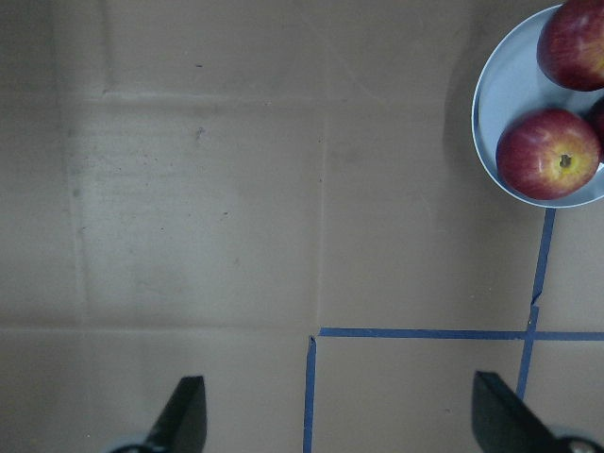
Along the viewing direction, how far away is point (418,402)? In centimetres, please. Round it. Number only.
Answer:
50
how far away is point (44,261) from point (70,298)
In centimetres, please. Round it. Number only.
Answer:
5
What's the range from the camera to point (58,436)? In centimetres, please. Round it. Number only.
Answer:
50
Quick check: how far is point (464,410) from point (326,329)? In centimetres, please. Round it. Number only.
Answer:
19
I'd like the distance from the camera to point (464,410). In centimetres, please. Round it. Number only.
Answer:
50
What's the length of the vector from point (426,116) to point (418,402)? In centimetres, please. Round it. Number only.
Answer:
31
